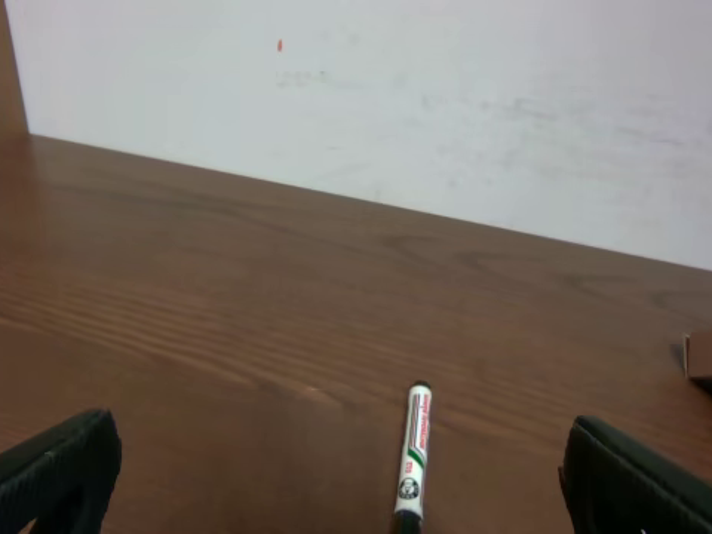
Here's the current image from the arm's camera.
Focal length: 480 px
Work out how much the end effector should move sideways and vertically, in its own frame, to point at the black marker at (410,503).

3.8 centimetres right; 15.1 centimetres down

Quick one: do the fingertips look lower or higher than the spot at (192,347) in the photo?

lower

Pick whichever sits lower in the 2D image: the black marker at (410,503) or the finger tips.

the black marker at (410,503)

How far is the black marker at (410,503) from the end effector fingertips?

~18.6 centimetres

